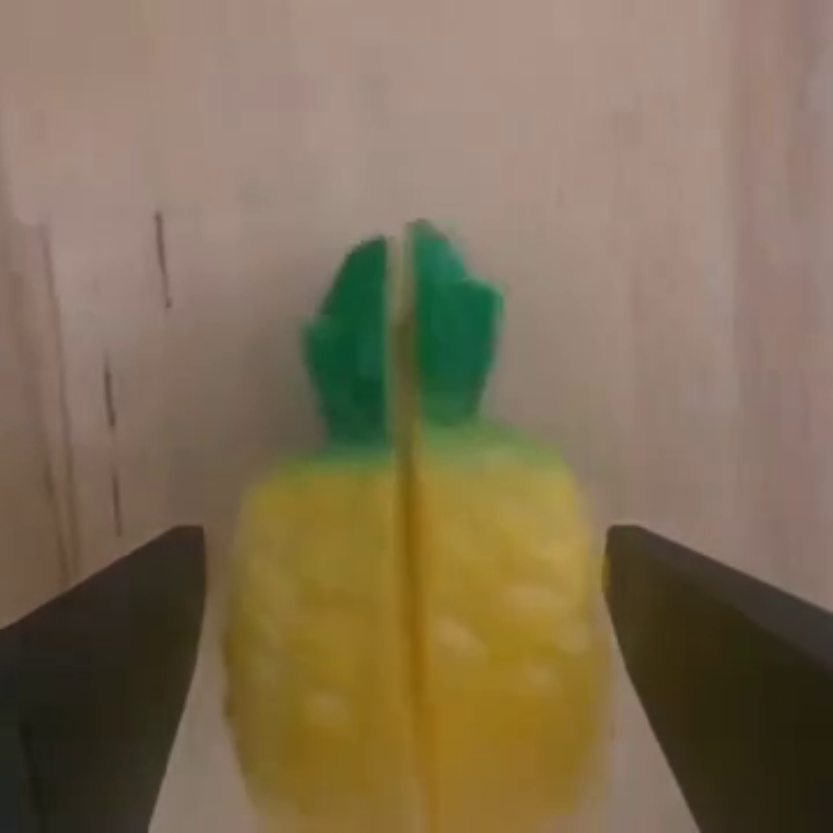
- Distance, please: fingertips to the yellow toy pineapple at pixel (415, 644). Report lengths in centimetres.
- Approximately 2.8 cm
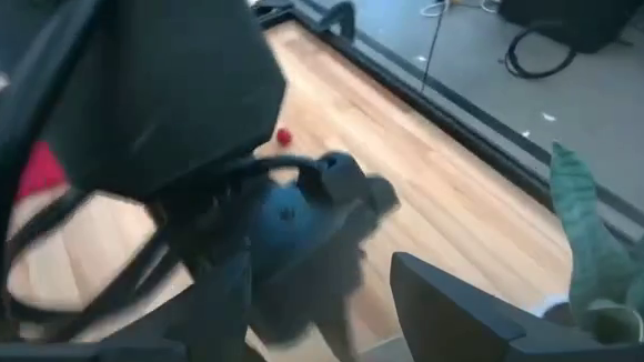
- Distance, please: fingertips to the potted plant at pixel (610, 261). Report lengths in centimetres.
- Approximately 22.4 cm
